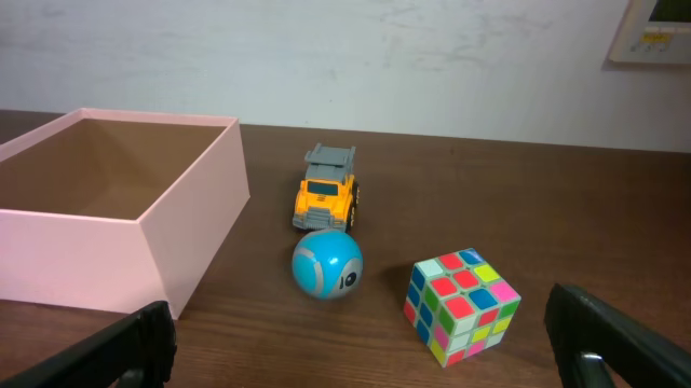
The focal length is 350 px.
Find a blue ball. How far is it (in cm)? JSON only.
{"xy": [326, 264], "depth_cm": 27.4}
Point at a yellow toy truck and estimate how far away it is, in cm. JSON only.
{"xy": [326, 196], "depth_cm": 36.2}
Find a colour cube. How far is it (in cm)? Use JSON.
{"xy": [463, 305], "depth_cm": 23.6}
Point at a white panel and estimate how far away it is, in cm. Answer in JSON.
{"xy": [661, 31], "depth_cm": 48.9}
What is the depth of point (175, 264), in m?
0.27
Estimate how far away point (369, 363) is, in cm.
25.8
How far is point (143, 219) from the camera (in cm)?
22.8
